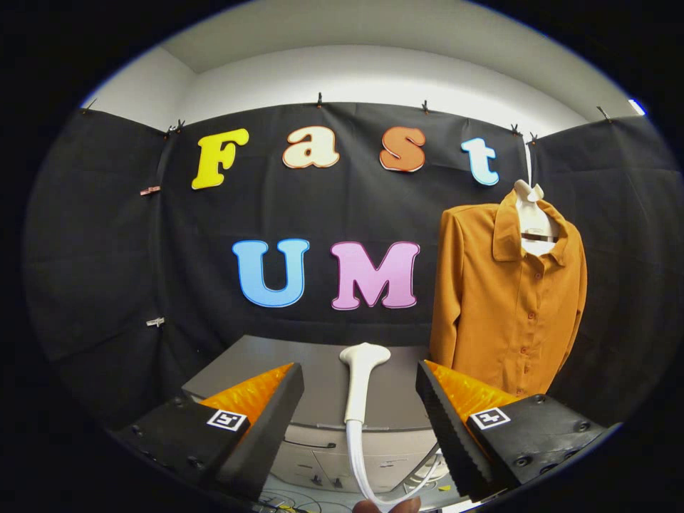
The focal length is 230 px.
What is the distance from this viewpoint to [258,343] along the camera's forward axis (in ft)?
1.894

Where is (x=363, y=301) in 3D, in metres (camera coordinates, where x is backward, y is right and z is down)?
(-0.905, 0.082, 0.205)

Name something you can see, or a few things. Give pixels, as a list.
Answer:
- single white hose [357,456]

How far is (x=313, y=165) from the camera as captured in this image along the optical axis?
0.853 metres

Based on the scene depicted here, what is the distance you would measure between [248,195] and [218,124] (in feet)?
1.576

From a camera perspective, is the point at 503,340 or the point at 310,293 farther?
the point at 310,293

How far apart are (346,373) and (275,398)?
416 millimetres

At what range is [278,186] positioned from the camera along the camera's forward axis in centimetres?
85.1

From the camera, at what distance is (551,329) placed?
32.8 cm

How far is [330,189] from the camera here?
0.868 metres

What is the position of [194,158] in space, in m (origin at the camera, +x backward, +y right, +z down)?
(-0.812, -0.682, -0.514)

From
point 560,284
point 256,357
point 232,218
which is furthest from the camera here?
point 232,218

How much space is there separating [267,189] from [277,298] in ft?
1.616

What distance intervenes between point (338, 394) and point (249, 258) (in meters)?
0.681

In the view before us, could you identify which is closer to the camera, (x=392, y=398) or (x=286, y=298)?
(x=392, y=398)

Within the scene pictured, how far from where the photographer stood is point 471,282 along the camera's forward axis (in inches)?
14.15

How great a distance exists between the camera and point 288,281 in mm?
893

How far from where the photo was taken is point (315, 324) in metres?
0.911
